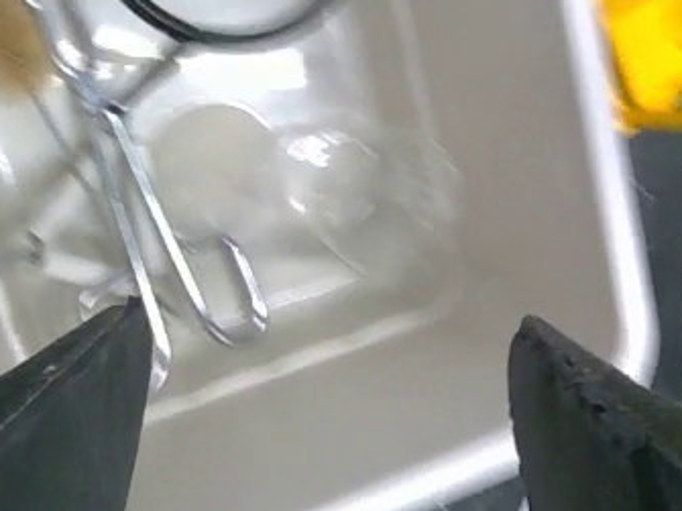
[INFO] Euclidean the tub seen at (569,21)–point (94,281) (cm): 20.8
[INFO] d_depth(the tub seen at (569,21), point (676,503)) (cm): 18.3
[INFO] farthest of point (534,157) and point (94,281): point (94,281)
